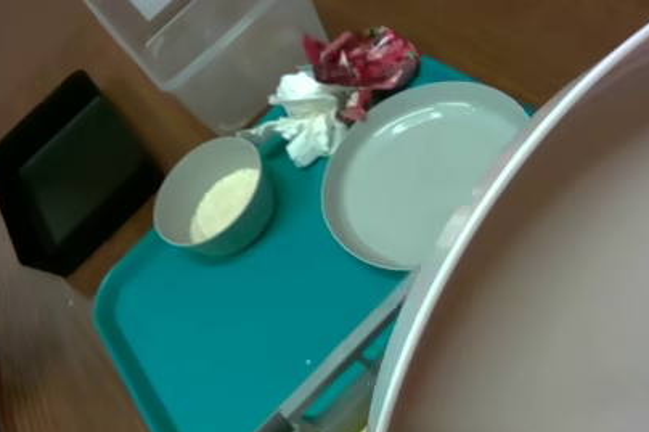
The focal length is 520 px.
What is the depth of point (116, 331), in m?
0.512
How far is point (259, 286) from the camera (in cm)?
46.9
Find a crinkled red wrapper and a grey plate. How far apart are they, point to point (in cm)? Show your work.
Crinkled red wrapper: at (367, 61), depth ~ 47.0 cm
Grey plate: at (413, 158), depth ~ 45.8 cm
Offset in the image plane ~ 9.9 cm
Depth offset = 47.0 - 45.8 = 1.2 cm
Total distance = sqrt(offset in the image plane**2 + depth offset**2) = sqrt(9.9**2 + 1.2**2) = 10.0 cm
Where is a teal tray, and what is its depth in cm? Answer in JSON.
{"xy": [217, 330], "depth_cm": 46.6}
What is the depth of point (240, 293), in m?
0.474
